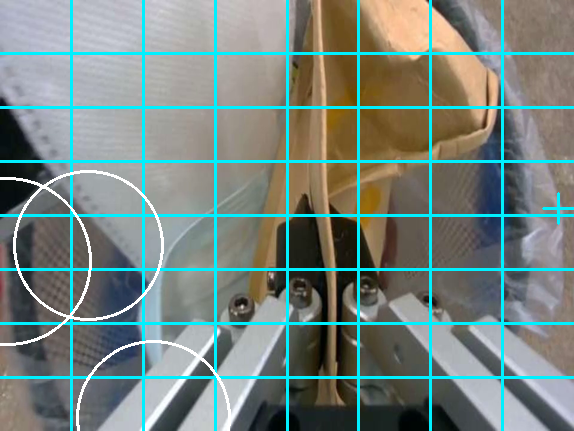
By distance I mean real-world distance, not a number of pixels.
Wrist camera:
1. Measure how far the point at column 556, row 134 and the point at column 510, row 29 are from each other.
About 18 cm
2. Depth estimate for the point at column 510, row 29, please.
About 57 cm
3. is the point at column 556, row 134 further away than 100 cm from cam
No
